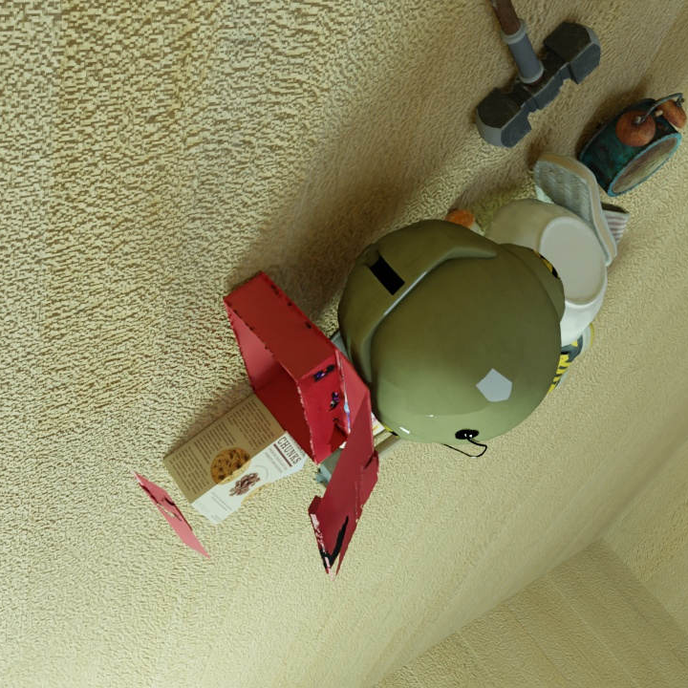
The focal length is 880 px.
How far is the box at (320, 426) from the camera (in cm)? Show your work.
Edges: (237, 288), (343, 561)
Actual span across the line of sight ≈ 29.7 cm
Span in pixels = √((343 - 237)² + (561 - 288)²) = 293 px
Depth = focal length × actual span / span in pixels = 880 × 29.7 / 293 = 89.2 cm
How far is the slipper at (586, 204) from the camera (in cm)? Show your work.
Edges: (538, 157), (621, 238)
Actual span across the line of sight ≈ 14.9 cm
Span in pixels = √((621 - 538)² + (238 - 157)²) = 116 px
Depth = focal length × actual span / span in pixels = 880 × 14.9 / 116 = 113.0 cm
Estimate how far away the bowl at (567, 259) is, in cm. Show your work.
Edges: (503, 205), (589, 325)
Actual span across the line of sight ≈ 17.8 cm
Span in pixels = √((589 - 503)² + (325 - 205)²) = 148 px
Depth = focal length × actual span / span in pixels = 880 × 17.8 / 148 = 105.8 cm
